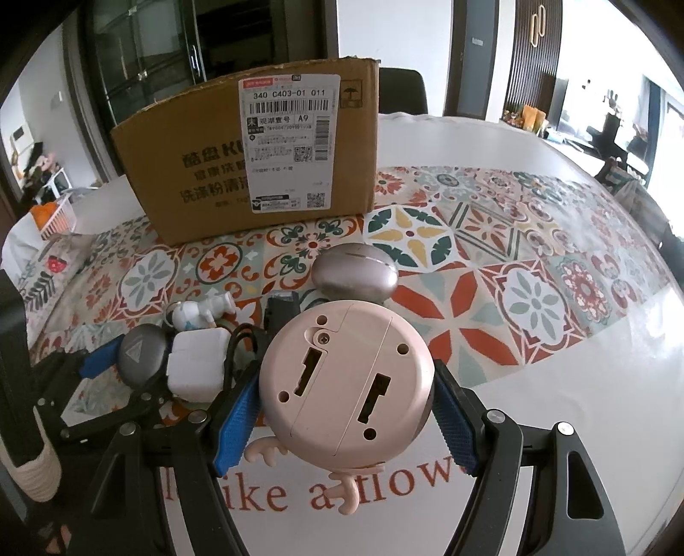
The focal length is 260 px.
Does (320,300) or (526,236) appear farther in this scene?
(526,236)

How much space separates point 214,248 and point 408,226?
194mm

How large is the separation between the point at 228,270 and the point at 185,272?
0.05 m

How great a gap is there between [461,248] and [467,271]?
0.03 meters

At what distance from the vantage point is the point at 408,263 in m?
0.22

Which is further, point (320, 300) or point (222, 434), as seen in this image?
point (320, 300)

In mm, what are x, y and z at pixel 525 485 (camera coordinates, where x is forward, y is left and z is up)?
(106, -117, -124)

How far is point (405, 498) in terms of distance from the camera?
0.11 metres

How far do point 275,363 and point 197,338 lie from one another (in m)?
0.09

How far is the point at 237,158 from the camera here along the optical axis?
0.18 metres

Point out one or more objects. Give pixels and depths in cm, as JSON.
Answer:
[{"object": "pink round toy", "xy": [346, 381], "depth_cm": 9.0}]

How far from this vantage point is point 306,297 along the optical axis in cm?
20.0

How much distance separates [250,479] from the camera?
0.400 feet

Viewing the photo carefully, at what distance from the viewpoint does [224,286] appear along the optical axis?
208 millimetres

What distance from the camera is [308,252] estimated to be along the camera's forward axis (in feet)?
0.75

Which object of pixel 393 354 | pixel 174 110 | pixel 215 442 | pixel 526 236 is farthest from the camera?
pixel 526 236

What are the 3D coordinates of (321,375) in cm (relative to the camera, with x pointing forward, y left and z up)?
(9.2, 0.9, -2.9)

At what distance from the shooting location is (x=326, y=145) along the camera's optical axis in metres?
0.19
